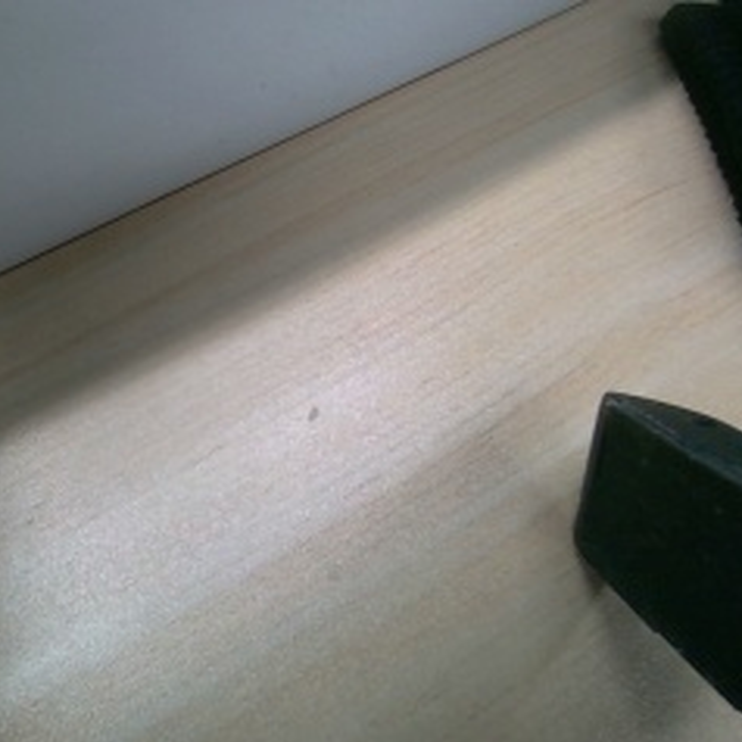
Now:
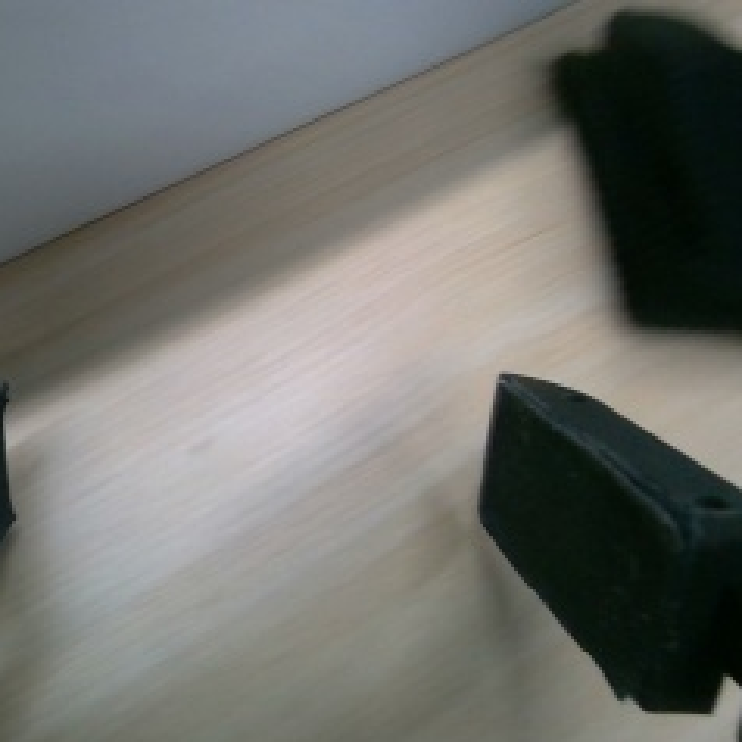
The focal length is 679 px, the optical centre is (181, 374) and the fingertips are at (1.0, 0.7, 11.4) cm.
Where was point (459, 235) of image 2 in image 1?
[578, 193]
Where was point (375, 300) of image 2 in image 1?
[485, 264]
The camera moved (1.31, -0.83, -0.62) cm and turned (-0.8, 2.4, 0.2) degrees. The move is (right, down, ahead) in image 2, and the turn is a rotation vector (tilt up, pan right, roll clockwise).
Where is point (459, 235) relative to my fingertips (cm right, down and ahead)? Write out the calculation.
In image 1: (578, 193)
Lens distortion: small
With the camera's turn undone = (578, 193) rotated by (0.8, -2.4, -0.2) degrees = (542, 186)
Disparity in x = 542 − 459 = 83 px
Pixels from centre = 542 − 181 = 361 px
Depth = (focal length × move right − pixels from centre × move ahead) ÷ disparity = (679 × 1.31 − 361 × (-0.62)) ÷ 83 = (889.49 − (-223.82)) ÷ 83 = 1113.31 ÷ 83 = 13.4 cm
Right of the camera = (x − centre x) × depth ÷ focal length = (459 − 181) × 13.4 ÷ 679 = 5.5 cm
Down from the camera = (y − centre y) × depth ÷ focal length = (235 − 374) × 13.4 ÷ 679 = -2.7 cm
Offset = (right, down, depth) − fingertips = (5.5, -2.7, 13.4) − (1.0, 0.7, 11.4) = (4.5, -3.4, 2.0) cm
Would closing now pinch that exact spot? no
